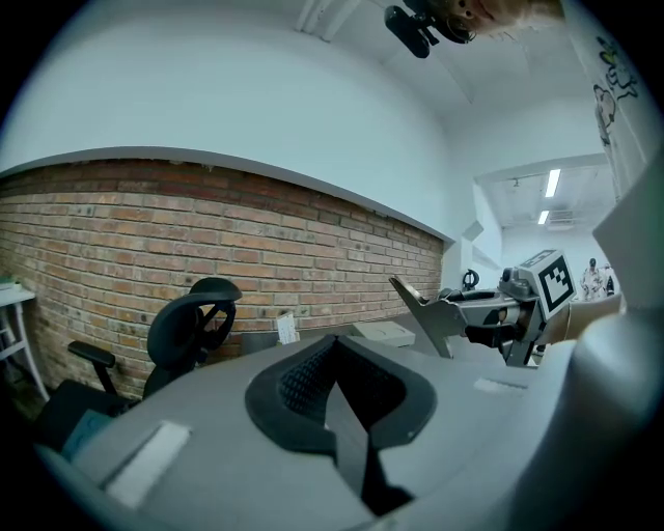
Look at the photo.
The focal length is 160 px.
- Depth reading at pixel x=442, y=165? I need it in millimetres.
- Approx. 1198 mm
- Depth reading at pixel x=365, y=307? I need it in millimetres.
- Approx. 908 mm
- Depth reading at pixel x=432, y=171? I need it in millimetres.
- Approx. 1068 mm
